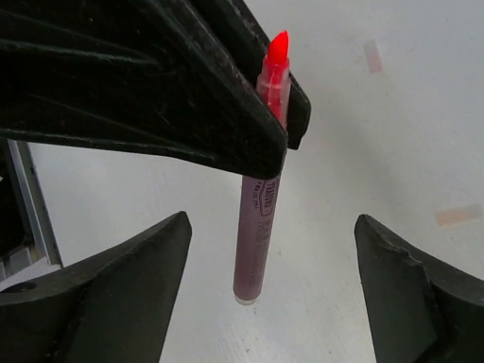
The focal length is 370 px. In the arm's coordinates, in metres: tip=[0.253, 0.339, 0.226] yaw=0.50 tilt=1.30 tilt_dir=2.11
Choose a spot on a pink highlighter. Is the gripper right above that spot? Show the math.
Pink highlighter: pixel (259, 192)
Where the gripper would land: (272, 222)
Offset right in the picture ≈ 0.004 m
Offset up in the picture ≈ -0.005 m (as if seen from straight overhead; perspective puts the point's pixel above the landing spot)
Picture right, in the arm's axes = (cos(yaw), sin(yaw)) = (cos(0.50), sin(0.50)) = (0.878, 0.479)
Picture up, in the arm's axes = (-sin(yaw), cos(yaw)) = (-0.479, 0.878)
Move = offset right × picture right + offset up × picture up = 0.004 × (0.878, 0.479) + (-0.005) × (-0.479, 0.878) = (0.006, -0.002) m
New position = tip + move = (0.253, 0.339) + (0.006, -0.002) = (0.259, 0.337) m
Distance to move = √(0.006² + (-0.002)²) = 0.006 m
Lined up (within 0.02 m)? 0.006 < 0.02, so yes
